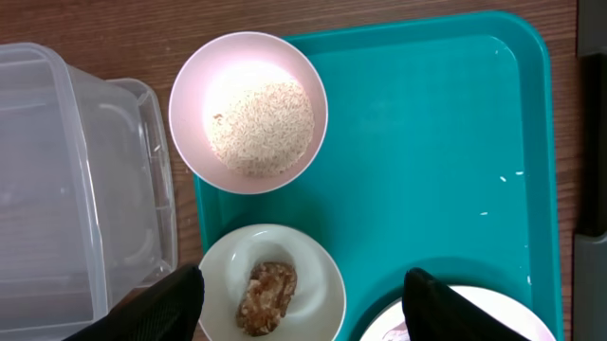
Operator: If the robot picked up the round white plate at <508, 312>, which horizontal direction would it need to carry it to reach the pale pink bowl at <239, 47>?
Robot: left
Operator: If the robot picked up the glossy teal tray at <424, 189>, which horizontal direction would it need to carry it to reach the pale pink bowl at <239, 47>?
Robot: left
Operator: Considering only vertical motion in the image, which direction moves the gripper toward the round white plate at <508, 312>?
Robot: down
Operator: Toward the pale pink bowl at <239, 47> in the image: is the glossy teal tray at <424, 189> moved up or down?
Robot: up
